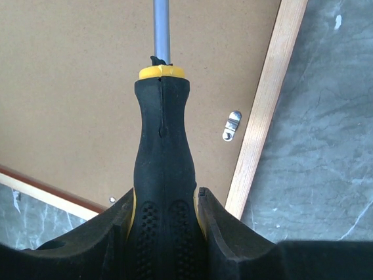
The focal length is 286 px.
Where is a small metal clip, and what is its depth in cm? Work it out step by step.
Position in the image: (233, 125)
Opposite edges: (225, 140), (237, 111)
Apparent size = √((237 - 225)² + (140 - 111)²) = 31 px
Actual size ≈ 2.3 cm
Depth = focal length × actual size / apparent size = 286 × 2.3 / 31 = 21.2 cm
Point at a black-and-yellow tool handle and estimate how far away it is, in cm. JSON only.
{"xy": [165, 164], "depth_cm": 10.0}
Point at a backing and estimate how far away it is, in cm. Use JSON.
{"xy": [63, 85], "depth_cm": 24.9}
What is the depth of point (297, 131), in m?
0.201
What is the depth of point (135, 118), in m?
0.234
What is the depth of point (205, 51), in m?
0.198
